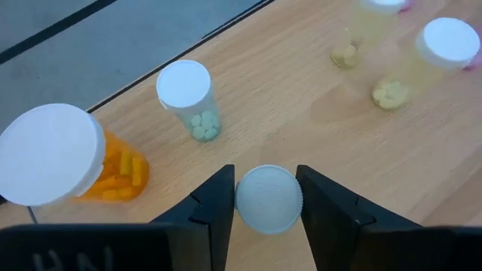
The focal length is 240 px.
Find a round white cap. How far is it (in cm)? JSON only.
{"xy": [268, 189], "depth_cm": 9.7}
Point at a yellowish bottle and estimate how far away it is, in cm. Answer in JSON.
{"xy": [373, 12], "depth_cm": 13.5}
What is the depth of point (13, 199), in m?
0.096
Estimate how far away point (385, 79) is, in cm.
16.1
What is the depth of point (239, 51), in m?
0.193
